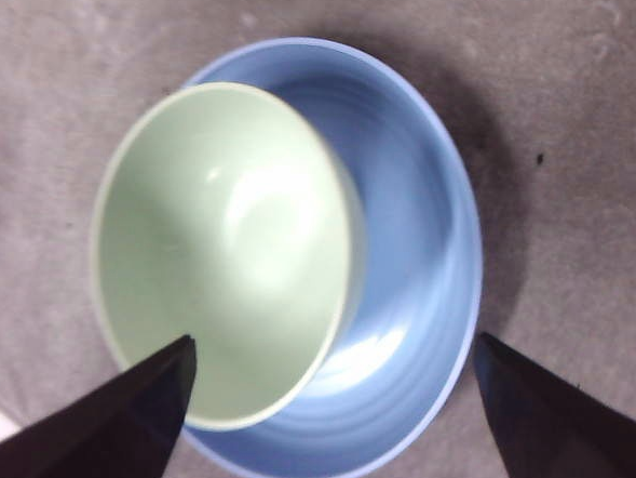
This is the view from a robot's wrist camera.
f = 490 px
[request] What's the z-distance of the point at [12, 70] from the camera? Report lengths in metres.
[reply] 0.373
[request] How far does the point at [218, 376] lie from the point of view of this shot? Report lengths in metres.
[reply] 0.219
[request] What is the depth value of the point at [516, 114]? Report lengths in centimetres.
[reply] 19.2
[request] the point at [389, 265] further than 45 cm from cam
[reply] No
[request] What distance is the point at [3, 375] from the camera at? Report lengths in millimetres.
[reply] 379
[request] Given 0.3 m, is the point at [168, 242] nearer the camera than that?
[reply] Yes
